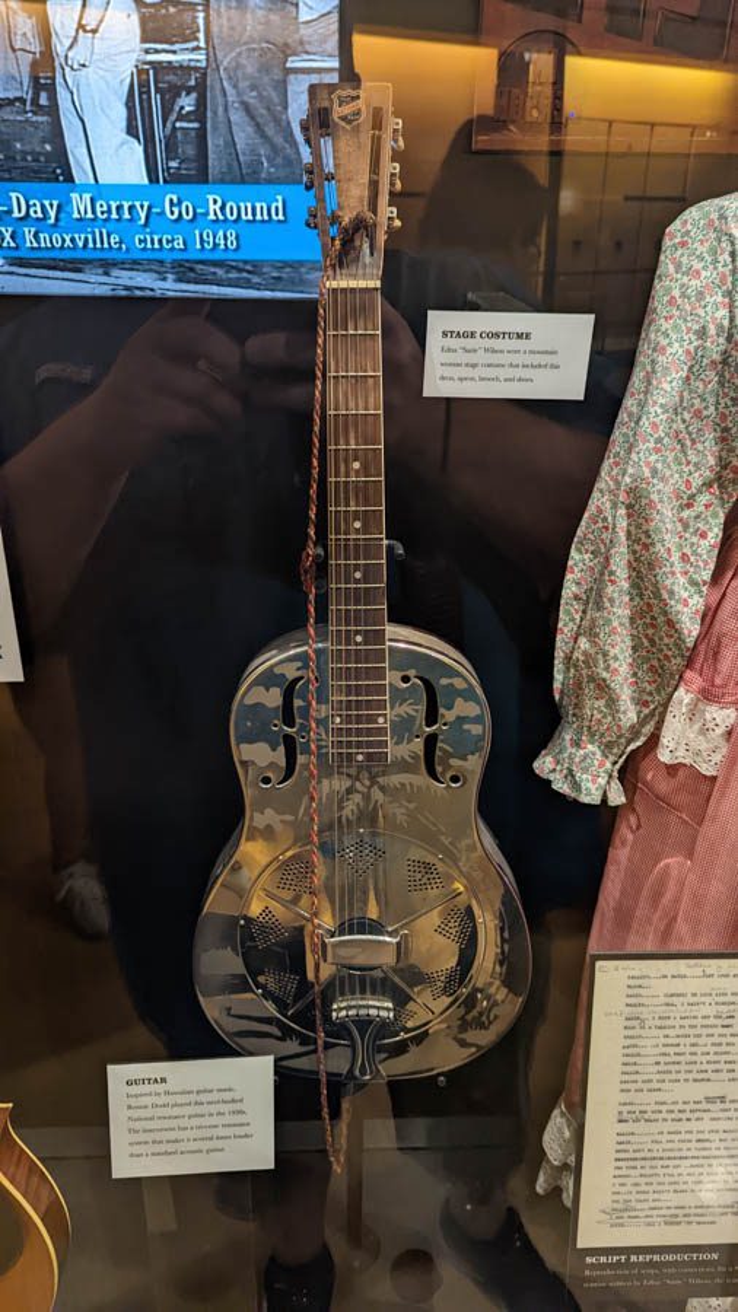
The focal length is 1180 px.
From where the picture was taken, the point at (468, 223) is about 112.9 cm away.
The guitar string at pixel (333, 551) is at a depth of 110.7 cm.
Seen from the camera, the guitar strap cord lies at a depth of 110.1 cm.
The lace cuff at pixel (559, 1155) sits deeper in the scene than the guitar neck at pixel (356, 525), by 24.3 cm.
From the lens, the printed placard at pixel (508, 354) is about 116.0 cm away.
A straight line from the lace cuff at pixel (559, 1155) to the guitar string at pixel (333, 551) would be 74.9 cm long.
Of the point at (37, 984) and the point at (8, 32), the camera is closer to the point at (8, 32).
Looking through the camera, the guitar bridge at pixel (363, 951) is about 121.6 cm away.
